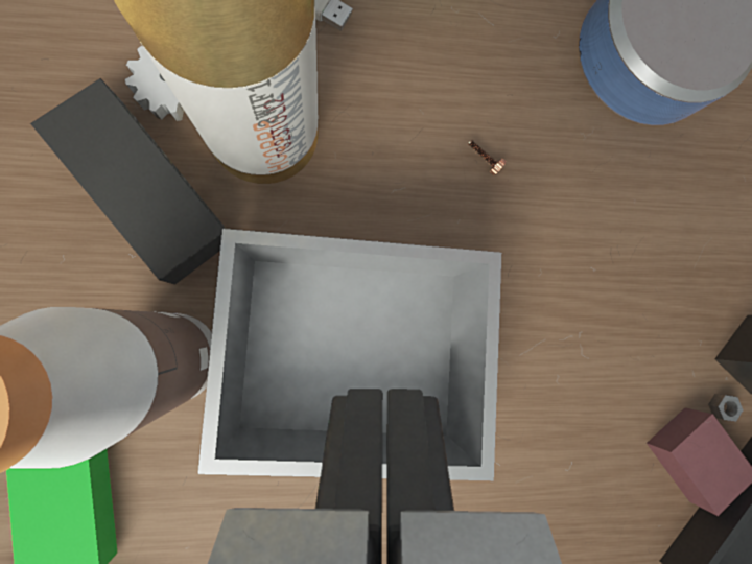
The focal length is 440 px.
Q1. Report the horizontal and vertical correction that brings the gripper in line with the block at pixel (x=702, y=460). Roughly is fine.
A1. right by 16cm, down by 11cm

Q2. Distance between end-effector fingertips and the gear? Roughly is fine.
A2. 21cm

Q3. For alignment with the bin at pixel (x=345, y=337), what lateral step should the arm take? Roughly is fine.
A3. left by 2cm

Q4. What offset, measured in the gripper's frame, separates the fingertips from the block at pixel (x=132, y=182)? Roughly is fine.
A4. left by 11cm, up by 2cm, forward by 13cm

